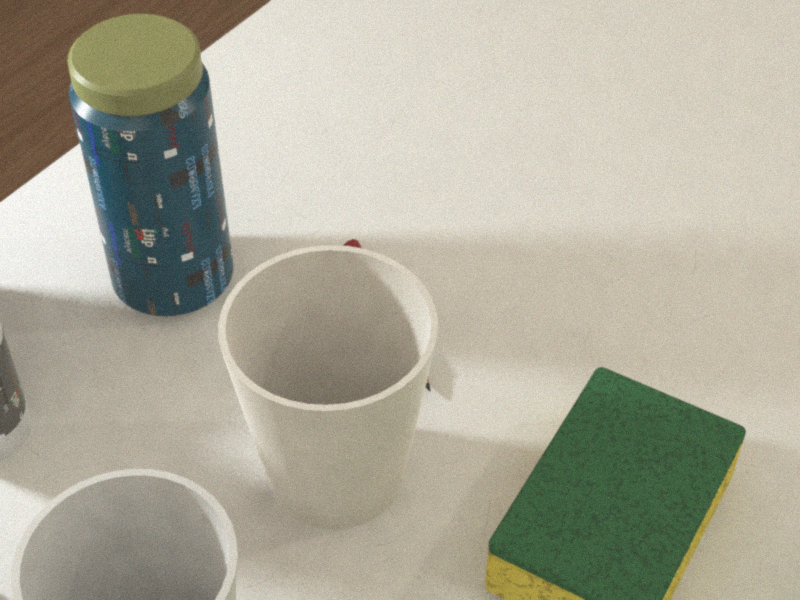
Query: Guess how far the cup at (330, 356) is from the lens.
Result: 63.9 centimeters.
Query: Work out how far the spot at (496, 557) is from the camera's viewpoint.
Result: 58.3 centimeters.
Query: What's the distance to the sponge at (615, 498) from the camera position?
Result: 59.4 centimeters.
